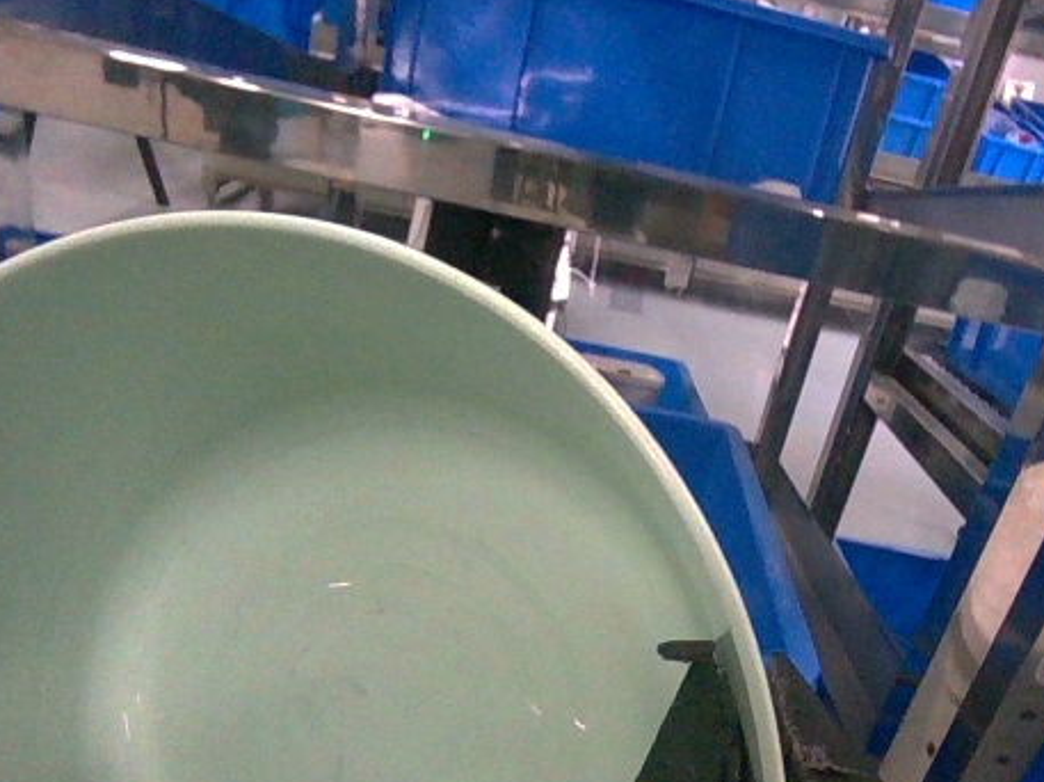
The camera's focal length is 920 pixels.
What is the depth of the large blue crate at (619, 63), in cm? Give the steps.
Actual size ≈ 42.9 cm
Edge pixels: (394, 4), (851, 125)
Apparent size = √((851 − 394)² + (125 − 4)²) = 473 px
Depth = focal length × actual size / apparent size = 920 × 42.9 / 473 = 83.4 cm
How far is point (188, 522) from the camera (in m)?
0.131
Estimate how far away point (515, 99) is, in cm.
85.0
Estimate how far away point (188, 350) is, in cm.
11.4
